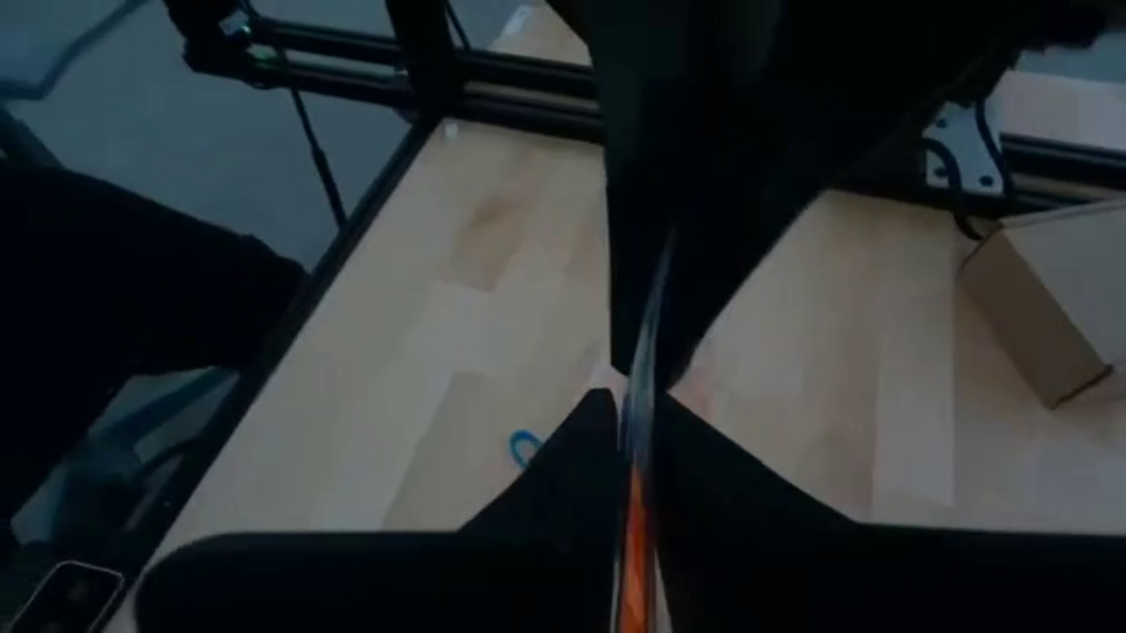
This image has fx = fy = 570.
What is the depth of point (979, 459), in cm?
32.3
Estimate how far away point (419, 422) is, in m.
0.357
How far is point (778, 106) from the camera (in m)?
0.067
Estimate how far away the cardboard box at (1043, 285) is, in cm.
34.5
